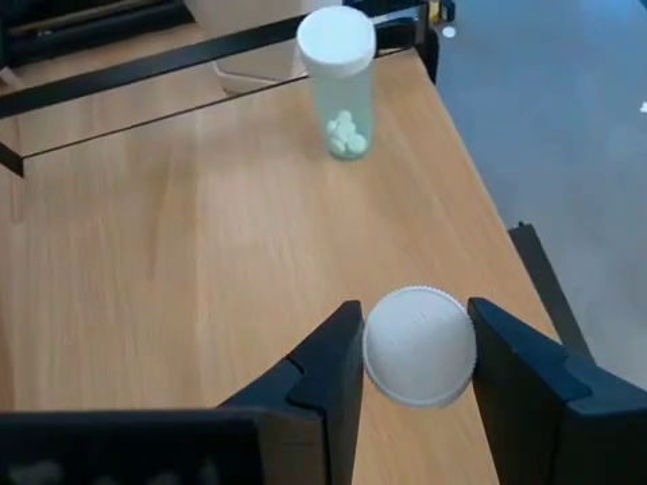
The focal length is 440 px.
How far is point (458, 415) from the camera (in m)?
0.156
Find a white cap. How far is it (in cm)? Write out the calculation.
Position in the image: (336, 38)
Endpoints: (297, 41), (375, 41)
Span in pixels = 375 - 297 = 78 px
True span ≈ 2.5 cm
Depth = focal length * true span / span in pixels = 440 * 2.5 / 78 = 14.1 cm
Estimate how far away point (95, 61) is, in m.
0.411
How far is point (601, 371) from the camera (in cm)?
7.0
